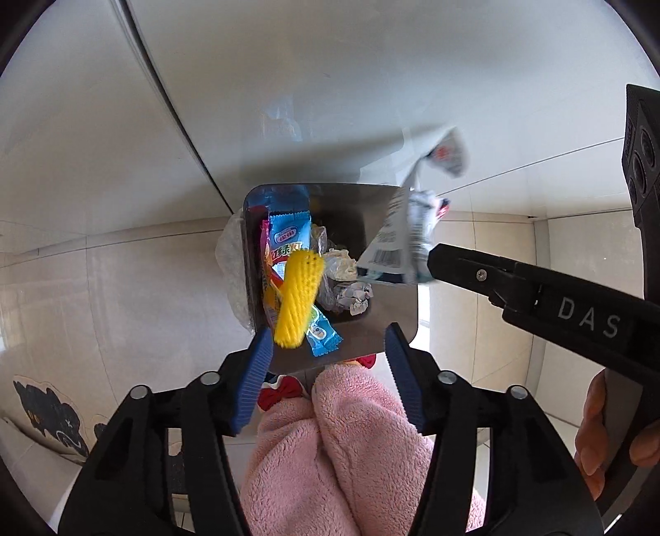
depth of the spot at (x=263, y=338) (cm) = 10.3
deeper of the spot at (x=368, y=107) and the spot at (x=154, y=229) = spot at (x=154, y=229)
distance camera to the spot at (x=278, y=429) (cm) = 40.1
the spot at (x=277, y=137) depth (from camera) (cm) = 18.5
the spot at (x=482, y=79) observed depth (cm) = 10.1
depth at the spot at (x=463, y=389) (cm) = 6.5
